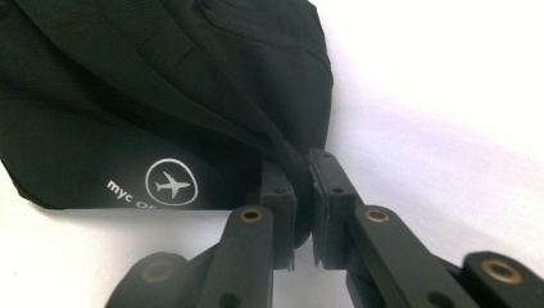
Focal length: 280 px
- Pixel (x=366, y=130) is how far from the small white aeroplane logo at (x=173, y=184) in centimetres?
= 10.5
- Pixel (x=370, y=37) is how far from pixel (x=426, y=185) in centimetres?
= 11.4
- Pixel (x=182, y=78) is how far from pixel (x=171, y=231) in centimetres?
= 7.0
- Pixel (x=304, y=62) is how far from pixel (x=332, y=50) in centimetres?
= 6.4
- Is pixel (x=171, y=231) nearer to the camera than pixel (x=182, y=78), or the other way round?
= pixel (x=182, y=78)
